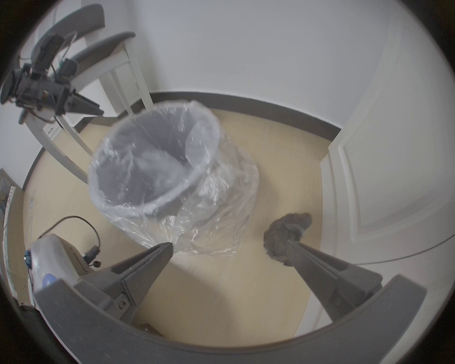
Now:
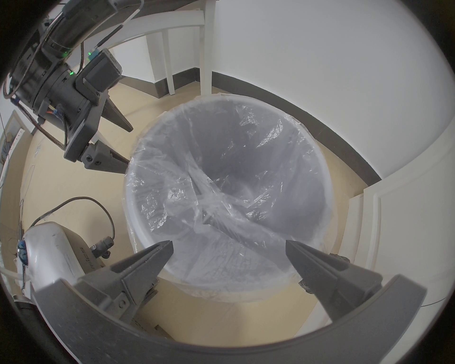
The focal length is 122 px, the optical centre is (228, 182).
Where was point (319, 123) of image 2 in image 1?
[266, 103]
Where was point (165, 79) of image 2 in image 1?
[125, 110]
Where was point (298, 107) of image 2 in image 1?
[242, 97]
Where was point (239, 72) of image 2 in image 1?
[184, 85]
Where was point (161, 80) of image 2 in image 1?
[122, 112]
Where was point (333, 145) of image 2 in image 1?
[288, 119]
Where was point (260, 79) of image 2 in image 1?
[202, 85]
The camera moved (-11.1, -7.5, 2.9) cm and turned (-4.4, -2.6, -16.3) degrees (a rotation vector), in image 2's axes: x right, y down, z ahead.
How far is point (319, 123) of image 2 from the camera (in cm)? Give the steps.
Same point in image 1: (266, 103)
Lens distortion: too large to triangulate
Estimated depth ≈ 45.1 cm
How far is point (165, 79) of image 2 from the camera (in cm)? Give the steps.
Same point in image 1: (125, 110)
Lens distortion: too large to triangulate
Estimated depth ≈ 47.7 cm
